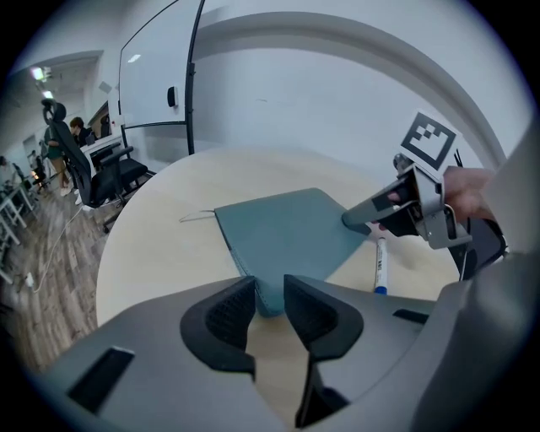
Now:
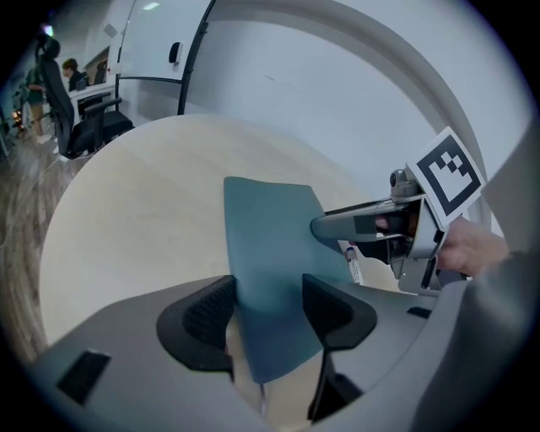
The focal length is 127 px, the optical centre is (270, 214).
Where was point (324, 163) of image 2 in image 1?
[334, 165]
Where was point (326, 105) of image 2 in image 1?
[320, 110]
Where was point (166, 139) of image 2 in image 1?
[192, 177]
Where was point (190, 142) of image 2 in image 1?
[214, 176]
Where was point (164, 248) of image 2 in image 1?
[221, 267]
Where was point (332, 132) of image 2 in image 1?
[333, 134]
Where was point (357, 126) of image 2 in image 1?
[354, 122]
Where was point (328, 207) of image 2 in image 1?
[349, 205]
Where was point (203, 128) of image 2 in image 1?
[220, 161]
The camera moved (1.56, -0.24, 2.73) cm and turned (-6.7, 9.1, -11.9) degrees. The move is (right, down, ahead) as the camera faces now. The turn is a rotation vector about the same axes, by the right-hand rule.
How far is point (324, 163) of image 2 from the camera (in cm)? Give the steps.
In image 1: (334, 165)
Lens distortion: too large to triangulate
Depth by eye ≈ 53.0 cm
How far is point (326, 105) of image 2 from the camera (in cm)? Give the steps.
In image 1: (320, 110)
Lens distortion: too large to triangulate
Depth by eye ≈ 51.9 cm
